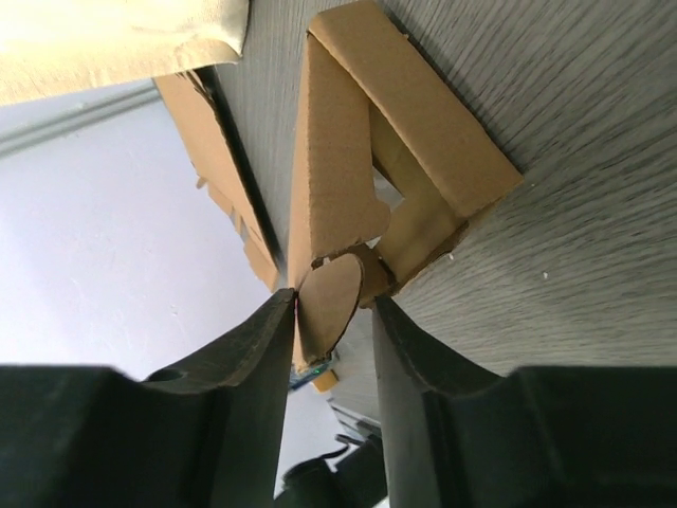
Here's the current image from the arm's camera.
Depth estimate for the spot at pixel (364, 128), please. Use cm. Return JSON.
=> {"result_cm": 14.4}
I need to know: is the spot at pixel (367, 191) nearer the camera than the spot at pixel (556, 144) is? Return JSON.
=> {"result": false}
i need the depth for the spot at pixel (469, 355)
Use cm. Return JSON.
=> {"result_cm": 21.3}
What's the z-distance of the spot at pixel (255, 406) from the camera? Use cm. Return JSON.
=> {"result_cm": 8.5}
